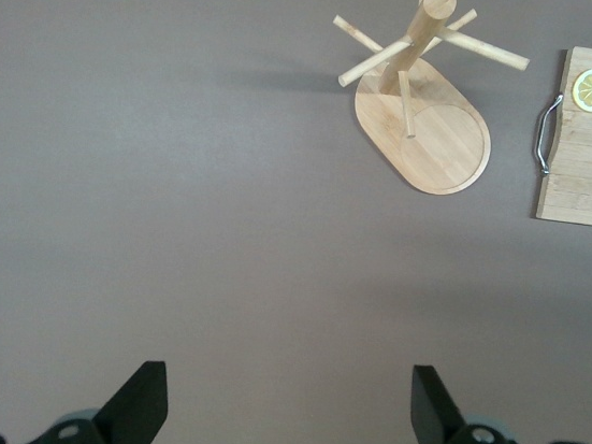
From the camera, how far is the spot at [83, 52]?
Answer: Estimated at 62 cm.
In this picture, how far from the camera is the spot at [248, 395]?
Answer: The spot at [248, 395] sits about 65 cm away.
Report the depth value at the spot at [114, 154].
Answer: Approximately 63 cm.
